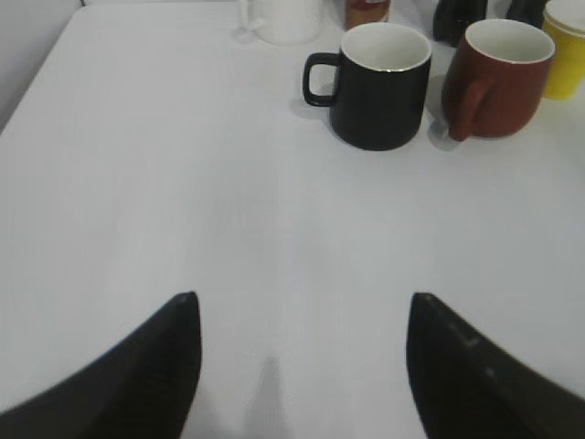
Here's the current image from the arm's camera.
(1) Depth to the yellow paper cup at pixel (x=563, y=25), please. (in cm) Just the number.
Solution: 42.8
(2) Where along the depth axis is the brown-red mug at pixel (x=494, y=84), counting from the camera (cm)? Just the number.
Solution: 39.0
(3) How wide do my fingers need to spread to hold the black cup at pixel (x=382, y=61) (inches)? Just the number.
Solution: 4.4
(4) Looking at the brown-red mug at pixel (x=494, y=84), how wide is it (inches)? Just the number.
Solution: 3.3
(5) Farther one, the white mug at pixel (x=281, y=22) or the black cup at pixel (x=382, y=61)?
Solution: white mug
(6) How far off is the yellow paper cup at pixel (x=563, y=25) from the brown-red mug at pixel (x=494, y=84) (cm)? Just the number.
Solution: 11.2
